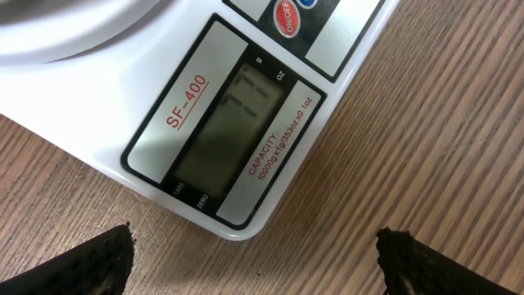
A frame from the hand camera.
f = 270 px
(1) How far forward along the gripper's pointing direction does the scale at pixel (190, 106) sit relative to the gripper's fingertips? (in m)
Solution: 0.027
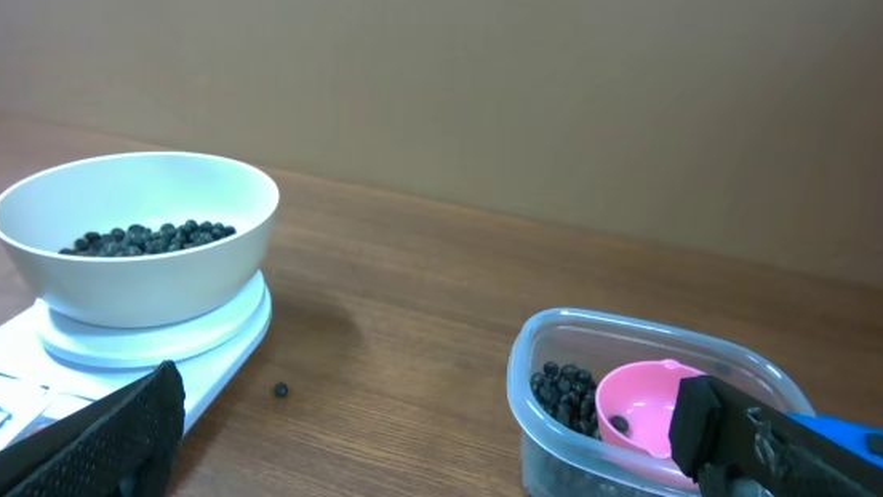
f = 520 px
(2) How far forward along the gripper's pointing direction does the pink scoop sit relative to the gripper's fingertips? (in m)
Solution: 0.154
